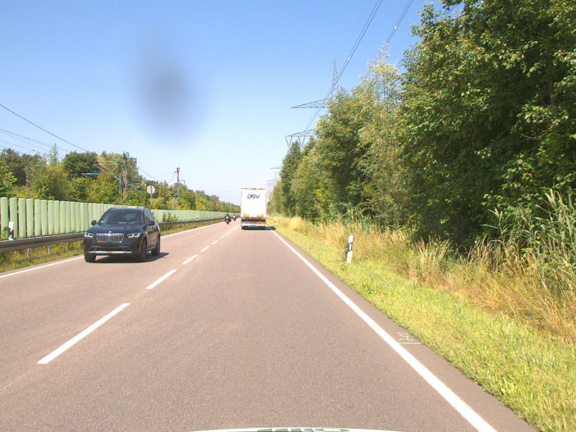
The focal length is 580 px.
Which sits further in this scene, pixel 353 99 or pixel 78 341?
pixel 353 99

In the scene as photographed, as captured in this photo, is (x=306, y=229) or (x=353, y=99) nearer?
(x=353, y=99)

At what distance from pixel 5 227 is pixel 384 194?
17.7 m

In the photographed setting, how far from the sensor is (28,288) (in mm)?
11734

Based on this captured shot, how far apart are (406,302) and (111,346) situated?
4.78 metres

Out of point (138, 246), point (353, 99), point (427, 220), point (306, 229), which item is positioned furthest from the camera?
point (306, 229)

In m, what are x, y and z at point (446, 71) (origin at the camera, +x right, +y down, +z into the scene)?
(3.88, -3.35, 14.28)

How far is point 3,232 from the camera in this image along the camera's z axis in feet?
56.0

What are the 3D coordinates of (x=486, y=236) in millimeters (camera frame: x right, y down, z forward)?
(5685, 557, 16825)

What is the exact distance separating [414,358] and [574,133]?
952cm

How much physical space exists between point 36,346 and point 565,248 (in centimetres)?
700

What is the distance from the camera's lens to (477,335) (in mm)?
6712

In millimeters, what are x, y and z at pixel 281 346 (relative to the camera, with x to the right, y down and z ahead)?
(-78, 1460, 6834)

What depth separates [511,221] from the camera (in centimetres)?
1326

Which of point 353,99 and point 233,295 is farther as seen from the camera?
point 353,99

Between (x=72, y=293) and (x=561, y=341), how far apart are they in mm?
8348

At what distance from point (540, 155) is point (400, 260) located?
4925 millimetres

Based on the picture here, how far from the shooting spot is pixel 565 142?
464 inches

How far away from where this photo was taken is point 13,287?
11930 mm

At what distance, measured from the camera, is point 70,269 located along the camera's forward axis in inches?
631

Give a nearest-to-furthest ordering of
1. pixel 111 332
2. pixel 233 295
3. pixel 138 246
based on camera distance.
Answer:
pixel 111 332
pixel 233 295
pixel 138 246

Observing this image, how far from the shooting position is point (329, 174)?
129 feet

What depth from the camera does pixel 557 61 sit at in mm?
10061
